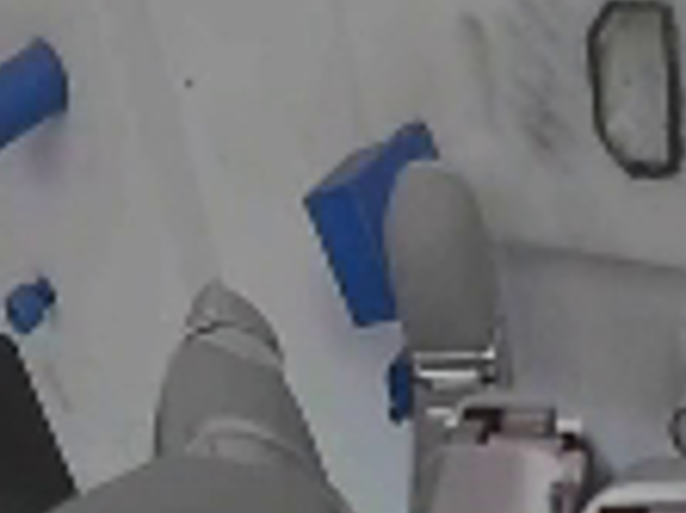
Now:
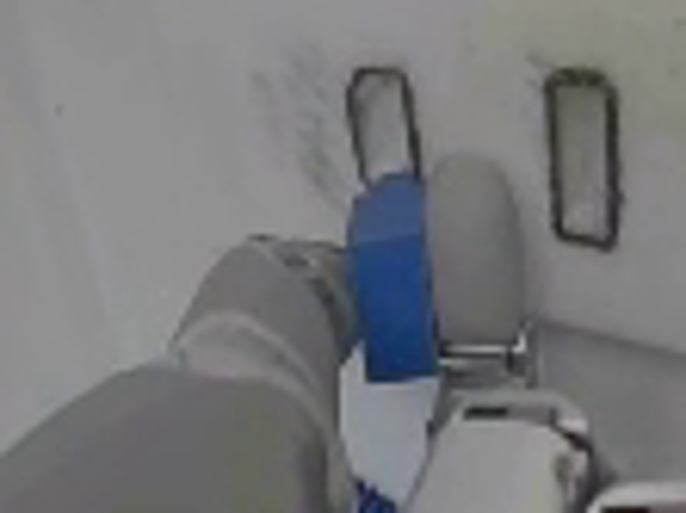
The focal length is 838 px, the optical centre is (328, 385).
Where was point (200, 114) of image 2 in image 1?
[388, 71]
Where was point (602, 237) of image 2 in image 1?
out of view
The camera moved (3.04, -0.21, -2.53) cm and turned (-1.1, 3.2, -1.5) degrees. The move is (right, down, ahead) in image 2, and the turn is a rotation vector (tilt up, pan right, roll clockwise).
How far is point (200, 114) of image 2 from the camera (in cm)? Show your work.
Match in image 1: (388, 71)
Lens distortion: too large to triangulate
Estimated depth: about 17.0 cm
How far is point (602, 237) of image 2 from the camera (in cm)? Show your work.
Match in image 1: out of view, so can't triangulate
Estimated depth: about 12.7 cm
